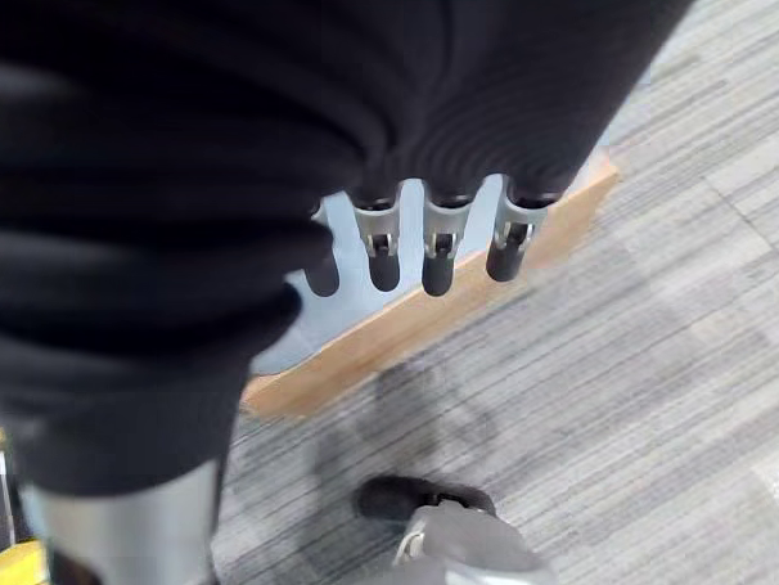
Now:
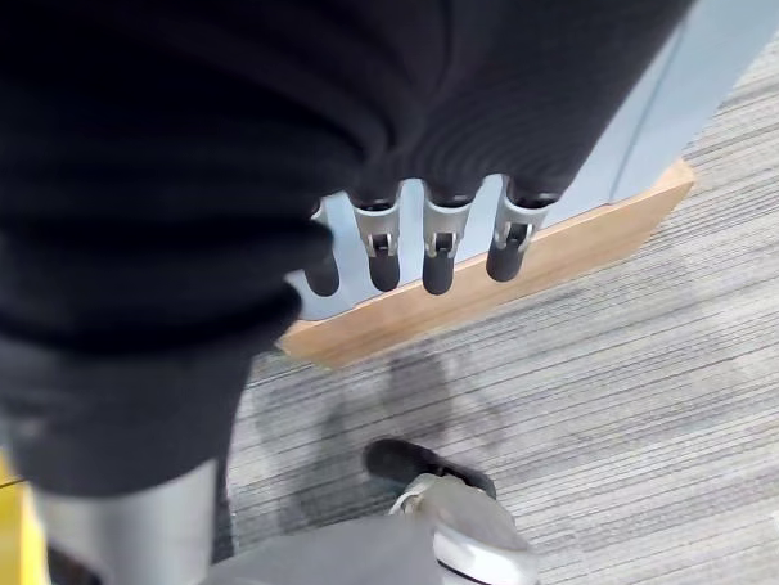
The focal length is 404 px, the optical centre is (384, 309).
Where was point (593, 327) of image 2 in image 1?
[553, 322]
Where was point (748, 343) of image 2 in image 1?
[697, 311]
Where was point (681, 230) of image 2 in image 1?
[614, 216]
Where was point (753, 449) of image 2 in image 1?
[723, 410]
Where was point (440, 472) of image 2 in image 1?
[435, 500]
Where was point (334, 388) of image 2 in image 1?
[312, 436]
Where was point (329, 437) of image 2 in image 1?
[315, 489]
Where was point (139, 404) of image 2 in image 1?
on the gripper
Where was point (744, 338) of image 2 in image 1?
[693, 307]
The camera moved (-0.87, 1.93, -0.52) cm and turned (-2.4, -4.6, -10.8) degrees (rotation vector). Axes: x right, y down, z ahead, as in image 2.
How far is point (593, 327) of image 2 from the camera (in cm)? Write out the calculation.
Match in image 1: (553, 322)
Lens distortion: small
Without the rotation = (553, 322) rotated by (2.4, 4.6, 10.8) degrees = (588, 341)
Shift in y = 341 - 327 = 14 px
Pixels from centre = 341 - 309 = 32 px
Depth = (focal length * move down - pixels from centre * move ahead) / shift = (404 * 1.93 - 32 * (-0.52)) / 14 = (779.72 - (-16.64)) / 14 = 796.36 / 14 = 56.9 cm
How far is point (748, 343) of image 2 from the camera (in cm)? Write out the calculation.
Match in image 1: (697, 311)
Lens distortion: small
Without the rotation = (697, 311) rotated by (2.4, 4.6, 10.8) degrees = (747, 359)
Shift in y = 359 - 343 = 16 px
Pixels from centre = 359 - 309 = 50 px
Depth = (focal length * move down - pixels from centre * move ahead) / shift = (404 * 1.93 - 50 * (-0.52)) / 16 = (779.72 - (-26)) / 16 = 805.72 / 16 = 50.4 cm
